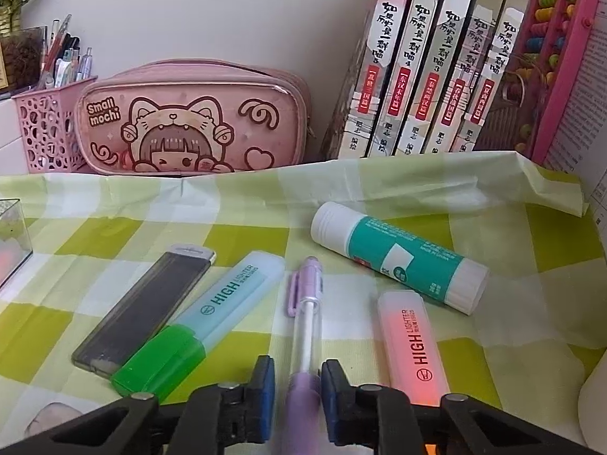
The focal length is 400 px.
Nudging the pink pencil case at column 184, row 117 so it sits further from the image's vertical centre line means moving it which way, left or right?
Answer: left
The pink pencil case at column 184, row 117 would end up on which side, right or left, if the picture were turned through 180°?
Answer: right
